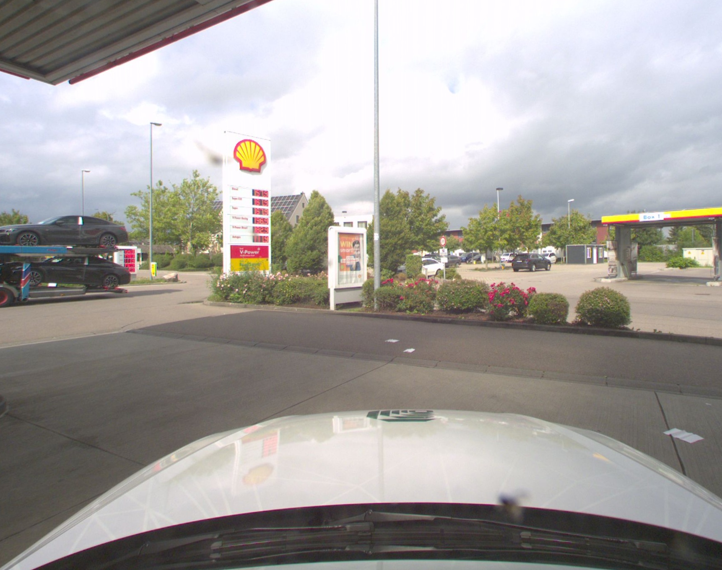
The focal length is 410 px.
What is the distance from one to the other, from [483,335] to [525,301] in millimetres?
1942

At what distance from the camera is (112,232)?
19604 mm

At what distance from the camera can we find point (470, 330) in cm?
858

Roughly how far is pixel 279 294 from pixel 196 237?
54.0 metres

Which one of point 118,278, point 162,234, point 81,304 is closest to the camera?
point 81,304

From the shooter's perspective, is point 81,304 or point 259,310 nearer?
point 259,310

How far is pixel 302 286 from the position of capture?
14.4 metres

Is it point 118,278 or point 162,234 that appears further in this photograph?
point 162,234

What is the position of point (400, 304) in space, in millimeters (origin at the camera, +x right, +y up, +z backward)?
(1175, -536, -11834)

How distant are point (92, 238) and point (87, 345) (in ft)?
41.0

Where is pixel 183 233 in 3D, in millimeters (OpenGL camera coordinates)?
(-26271, 7784, -62985)

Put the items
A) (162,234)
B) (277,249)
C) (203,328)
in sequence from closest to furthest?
(203,328) → (277,249) → (162,234)

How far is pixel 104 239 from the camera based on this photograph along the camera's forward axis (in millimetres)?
19357

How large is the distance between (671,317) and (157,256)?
63629 mm

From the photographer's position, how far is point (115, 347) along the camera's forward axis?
833cm

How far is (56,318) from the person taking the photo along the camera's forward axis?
13.2 meters

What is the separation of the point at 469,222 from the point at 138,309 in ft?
102

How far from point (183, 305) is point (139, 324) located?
5352mm

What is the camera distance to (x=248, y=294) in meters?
15.2

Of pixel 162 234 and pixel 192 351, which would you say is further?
pixel 162 234

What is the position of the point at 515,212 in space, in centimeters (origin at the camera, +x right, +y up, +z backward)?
(1596, 742, -4034)

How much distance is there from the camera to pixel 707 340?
21.5 feet

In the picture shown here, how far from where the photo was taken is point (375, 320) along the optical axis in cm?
1050
